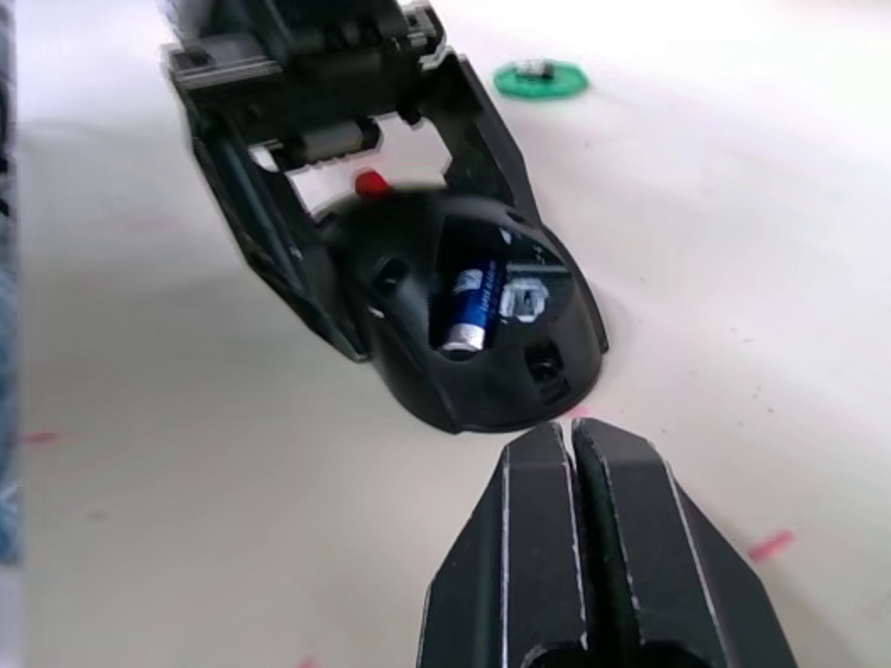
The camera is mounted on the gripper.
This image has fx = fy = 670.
To pick up the battery near (475,291), how wide is it across, in centimeters?
Answer: 1.1
